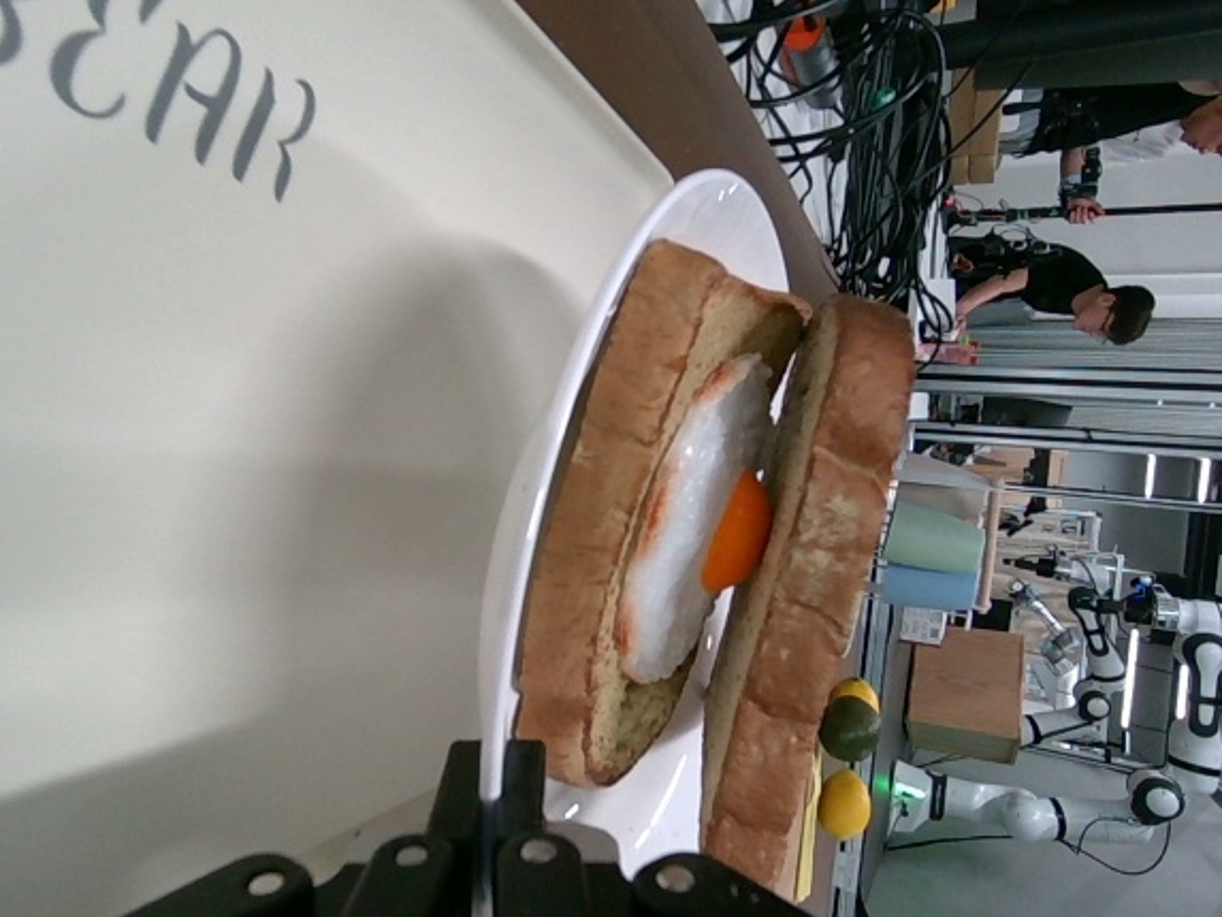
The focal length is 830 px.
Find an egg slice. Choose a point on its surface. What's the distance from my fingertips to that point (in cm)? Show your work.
Where the fingertips would meet: at (494, 789), depth: about 16.4 cm
Egg slice: at (721, 436), depth: about 19.2 cm
Ahead = object depth - fingertip depth = 19.2 - 16.4 = 2.8 cm
Right of the fingertips: about 5.1 cm
Down from the fingertips: about -7.2 cm
Distance = sqrt(ahead^2 + right^2 + down^2) = sqrt(2.8^2 + 5.1^2 + (-7.2)^2) = 9.3 cm
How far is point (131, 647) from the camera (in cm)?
16.2
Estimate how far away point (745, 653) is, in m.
0.191
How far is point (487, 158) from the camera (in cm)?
25.5
